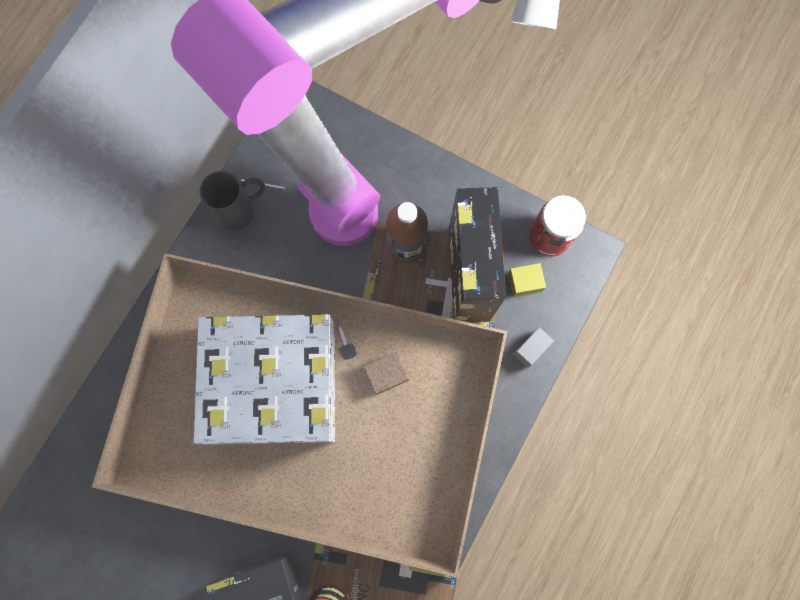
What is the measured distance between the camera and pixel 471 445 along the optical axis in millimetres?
1230

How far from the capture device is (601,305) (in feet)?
6.687

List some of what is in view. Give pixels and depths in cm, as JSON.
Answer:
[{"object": "key", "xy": [347, 348], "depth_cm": 126.3}, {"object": "block", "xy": [533, 347], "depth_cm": 122.8}]

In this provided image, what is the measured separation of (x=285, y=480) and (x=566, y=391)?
1.014 metres

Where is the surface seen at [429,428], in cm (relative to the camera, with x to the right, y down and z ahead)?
(5.1, 22.2, 123.6)

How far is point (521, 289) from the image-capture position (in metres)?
1.254

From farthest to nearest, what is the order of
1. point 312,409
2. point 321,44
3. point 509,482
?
point 509,482
point 312,409
point 321,44

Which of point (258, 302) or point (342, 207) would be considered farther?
point (258, 302)

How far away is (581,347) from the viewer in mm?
2013

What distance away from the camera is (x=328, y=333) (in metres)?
1.179

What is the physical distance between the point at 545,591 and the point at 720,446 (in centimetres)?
61.9

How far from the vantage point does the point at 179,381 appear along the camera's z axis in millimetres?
1255

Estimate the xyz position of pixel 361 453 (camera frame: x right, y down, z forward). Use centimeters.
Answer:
(-6.6, 26.4, 122.8)

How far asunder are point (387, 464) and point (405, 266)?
35.2cm

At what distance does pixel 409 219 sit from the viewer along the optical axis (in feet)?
3.684

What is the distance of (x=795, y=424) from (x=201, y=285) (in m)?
1.639

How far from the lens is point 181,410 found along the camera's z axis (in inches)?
48.99
